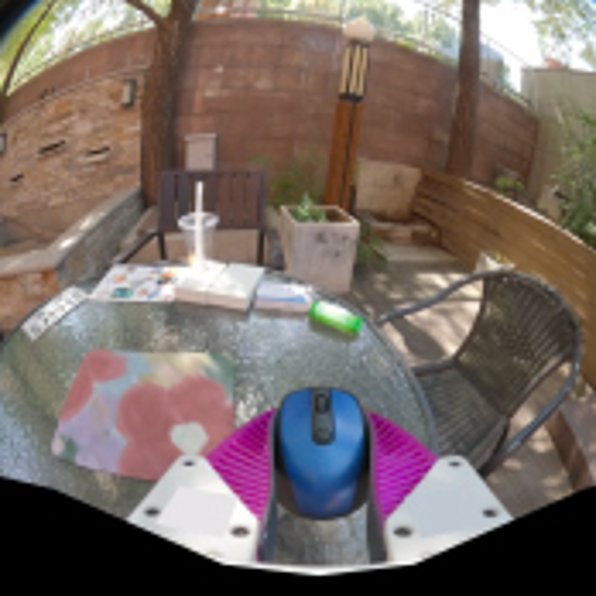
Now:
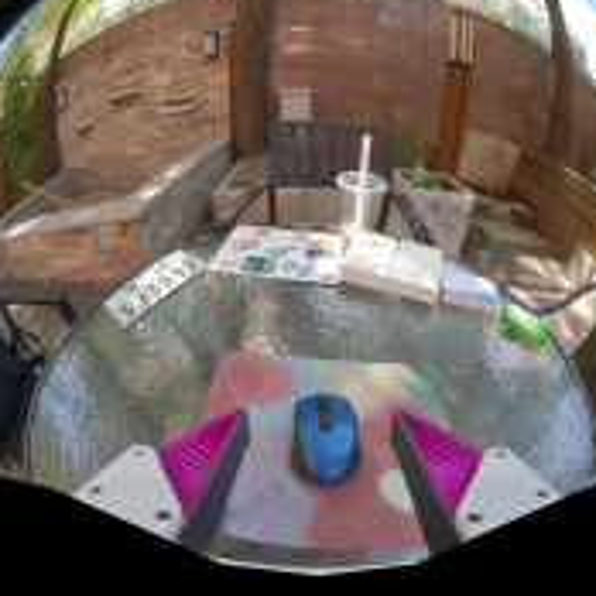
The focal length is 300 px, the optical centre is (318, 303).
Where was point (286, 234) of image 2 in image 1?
[147, 269]
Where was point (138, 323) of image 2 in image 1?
[41, 339]
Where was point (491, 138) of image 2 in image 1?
[390, 165]
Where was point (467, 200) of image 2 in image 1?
[352, 227]
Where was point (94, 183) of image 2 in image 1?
[23, 232]
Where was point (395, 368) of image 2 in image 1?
[198, 356]
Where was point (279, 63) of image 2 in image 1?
[187, 109]
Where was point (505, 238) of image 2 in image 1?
[404, 258]
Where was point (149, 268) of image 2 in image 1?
[51, 300]
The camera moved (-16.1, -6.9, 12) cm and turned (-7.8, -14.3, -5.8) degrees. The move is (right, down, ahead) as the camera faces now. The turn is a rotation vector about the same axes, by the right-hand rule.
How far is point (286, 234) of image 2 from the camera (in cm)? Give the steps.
Match in image 1: (147, 269)
Lens distortion: too large to triangulate
Estimated depth: about 54.6 cm
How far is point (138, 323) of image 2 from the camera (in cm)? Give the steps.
Match in image 1: (41, 339)
Lens distortion: too large to triangulate
Estimated depth: about 36.2 cm
